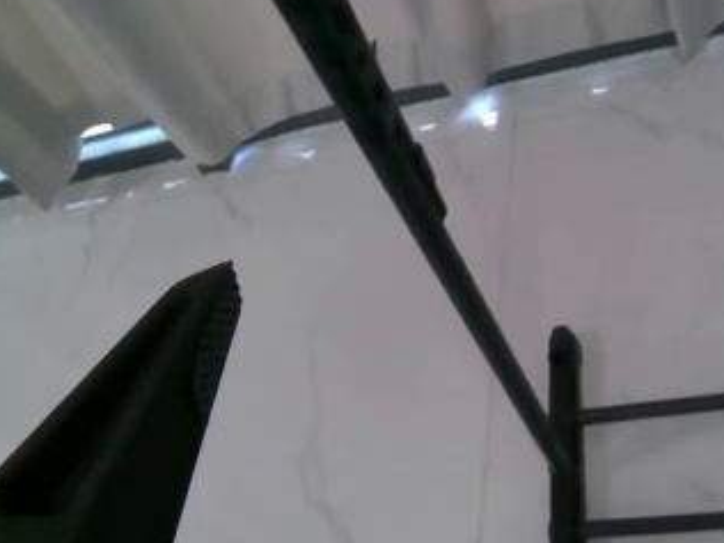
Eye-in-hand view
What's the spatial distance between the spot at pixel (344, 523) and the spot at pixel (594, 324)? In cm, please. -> Approximately 42.0 cm.
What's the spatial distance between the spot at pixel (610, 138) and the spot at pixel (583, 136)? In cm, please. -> Approximately 4.9 cm.
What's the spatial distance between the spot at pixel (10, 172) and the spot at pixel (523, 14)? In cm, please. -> Approximately 105.5 cm.
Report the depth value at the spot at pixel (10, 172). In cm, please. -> The spot at pixel (10, 172) sits about 159.6 cm away.
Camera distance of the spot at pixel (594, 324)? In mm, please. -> Somewhere near 975 mm.
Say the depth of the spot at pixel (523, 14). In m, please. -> Roughly 1.296 m from the viewpoint.
